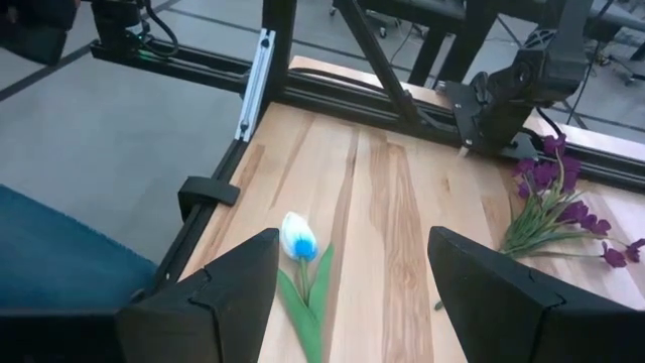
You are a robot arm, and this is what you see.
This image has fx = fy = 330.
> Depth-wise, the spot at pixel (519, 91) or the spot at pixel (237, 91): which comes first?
The spot at pixel (519, 91) is in front.
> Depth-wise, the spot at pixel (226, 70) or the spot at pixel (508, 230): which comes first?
The spot at pixel (508, 230) is in front.
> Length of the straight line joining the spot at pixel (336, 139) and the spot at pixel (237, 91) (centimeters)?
It comes to 17.1 centimeters.
